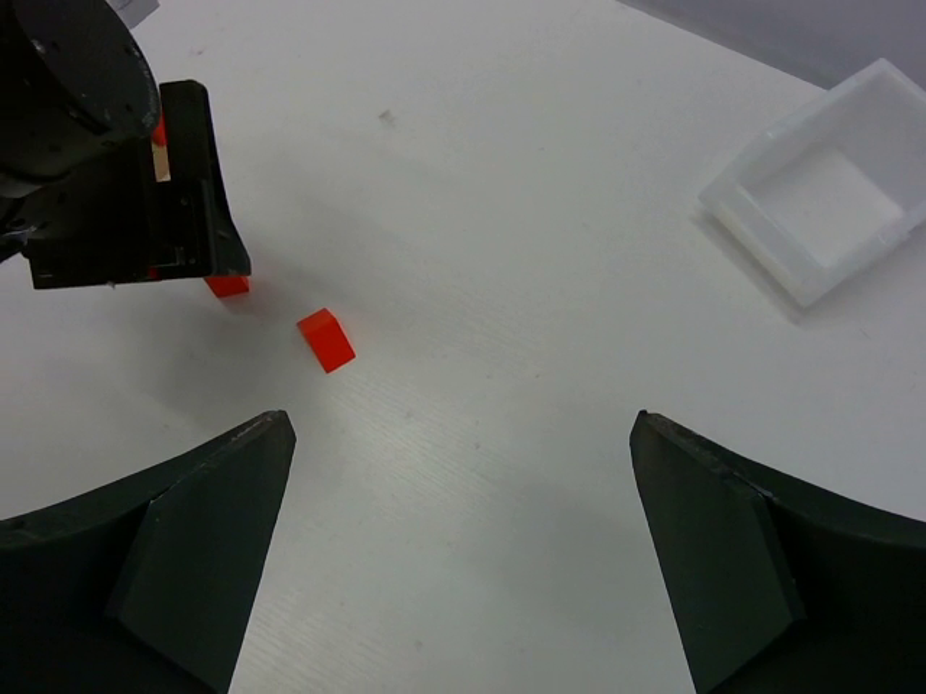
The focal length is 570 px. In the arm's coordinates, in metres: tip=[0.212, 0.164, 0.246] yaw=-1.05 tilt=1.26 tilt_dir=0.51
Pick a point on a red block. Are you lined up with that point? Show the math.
Red block: at (320, 328)
Spot straight below the gripper: (446, 522)
Gap right in the picture ≈ -0.090 m
Gap up in the picture ≈ 0.128 m
Picture right, in the arm's axes = (cos(yaw), sin(yaw)) = (cos(-1.05), sin(-1.05)) = (0.498, -0.867)
Picture up, in the arm's axes = (-sin(yaw), cos(yaw)) = (0.867, 0.498)
Move = gap right × picture right + gap up × picture up = -0.090 × (0.498, -0.867) + 0.128 × (0.867, 0.498) = (0.066, 0.142) m
New position = tip + move = (0.212, 0.164) + (0.066, 0.142) = (0.278, 0.306) m
Distance to move = √(0.066² + 0.142²) = 0.157 m
Lined up (within 0.02 m)? 0.157 ≥ 0.02, so no
